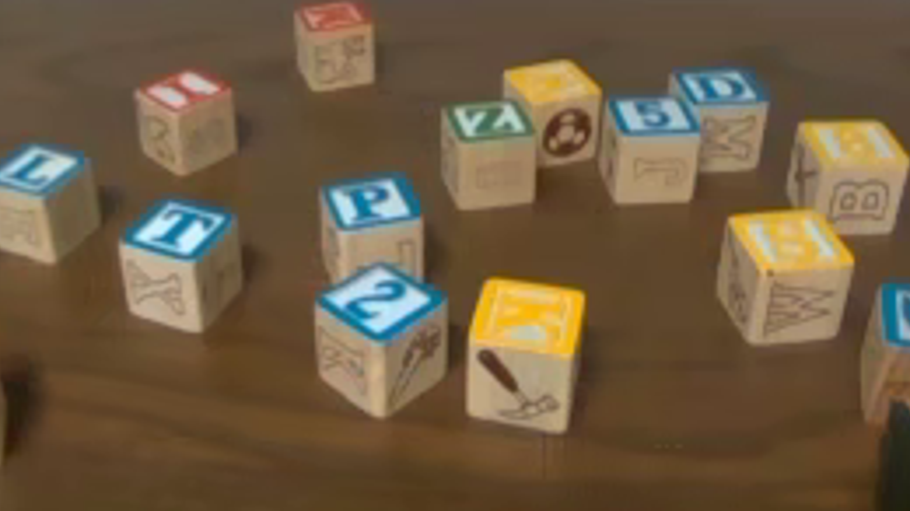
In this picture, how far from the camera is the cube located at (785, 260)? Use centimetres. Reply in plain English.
It's roughly 35.1 centimetres from the lens.
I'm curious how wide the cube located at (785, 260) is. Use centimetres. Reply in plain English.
My estimate is 3.9 centimetres.
